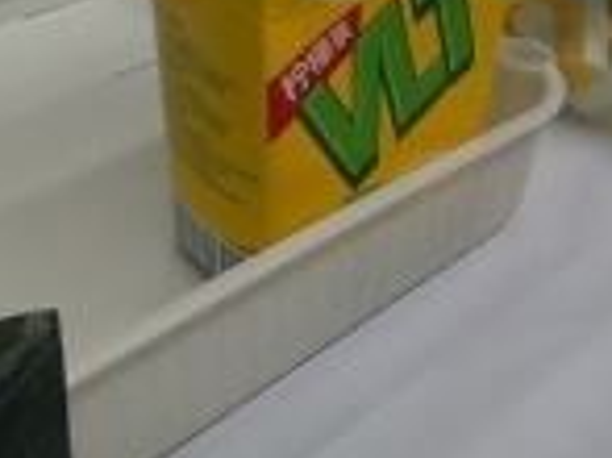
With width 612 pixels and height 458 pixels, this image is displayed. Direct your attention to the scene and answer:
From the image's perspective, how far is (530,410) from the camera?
0.20m

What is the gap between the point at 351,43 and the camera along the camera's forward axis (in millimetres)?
185

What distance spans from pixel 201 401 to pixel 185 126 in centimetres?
5.9

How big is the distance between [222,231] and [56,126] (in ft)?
0.33

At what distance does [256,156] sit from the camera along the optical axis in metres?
0.18

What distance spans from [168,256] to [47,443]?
0.14 metres

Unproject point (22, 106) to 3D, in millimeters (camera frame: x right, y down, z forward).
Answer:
(-88, -38, 288)

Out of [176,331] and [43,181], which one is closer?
[176,331]

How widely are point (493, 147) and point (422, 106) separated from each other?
0.02 metres

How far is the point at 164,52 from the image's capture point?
0.633ft

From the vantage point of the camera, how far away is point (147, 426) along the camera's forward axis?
178mm

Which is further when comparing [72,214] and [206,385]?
[72,214]

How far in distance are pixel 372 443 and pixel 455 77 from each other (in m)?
0.09

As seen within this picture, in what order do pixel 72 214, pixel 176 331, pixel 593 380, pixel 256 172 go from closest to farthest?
pixel 176 331
pixel 256 172
pixel 593 380
pixel 72 214

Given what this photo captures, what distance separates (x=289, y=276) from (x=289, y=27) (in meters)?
0.05

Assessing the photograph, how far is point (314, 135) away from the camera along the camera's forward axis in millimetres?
189

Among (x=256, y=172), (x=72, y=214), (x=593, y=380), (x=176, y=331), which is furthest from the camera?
(x=72, y=214)

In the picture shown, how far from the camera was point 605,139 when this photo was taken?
287 mm

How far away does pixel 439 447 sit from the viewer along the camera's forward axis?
19.2cm

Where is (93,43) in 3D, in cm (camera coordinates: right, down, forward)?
(-7.3, -6.3, 32.0)

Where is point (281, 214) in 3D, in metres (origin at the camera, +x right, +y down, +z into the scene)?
(-0.005, -0.003, 0.193)

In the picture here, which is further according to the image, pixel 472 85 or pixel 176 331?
pixel 472 85

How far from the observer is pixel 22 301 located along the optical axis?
0.728 feet
